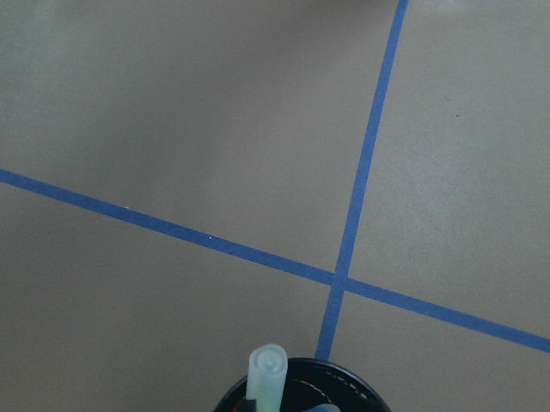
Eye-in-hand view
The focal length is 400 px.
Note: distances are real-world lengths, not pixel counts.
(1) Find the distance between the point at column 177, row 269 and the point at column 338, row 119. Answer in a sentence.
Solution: Measured in 3D, the distance from the point at column 177, row 269 to the point at column 338, row 119 is 190 millimeters.
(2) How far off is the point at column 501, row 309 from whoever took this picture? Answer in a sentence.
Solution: In this image, the depth of the point at column 501, row 309 is roughly 292 millimeters.
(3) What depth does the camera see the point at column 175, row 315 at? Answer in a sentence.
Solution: The point at column 175, row 315 sits 276 millimeters from the camera.
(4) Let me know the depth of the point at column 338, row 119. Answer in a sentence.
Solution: The point at column 338, row 119 appears at a camera distance of 356 millimeters.
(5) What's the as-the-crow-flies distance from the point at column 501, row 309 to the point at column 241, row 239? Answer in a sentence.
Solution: From the point at column 501, row 309 to the point at column 241, row 239 it is 200 millimeters.
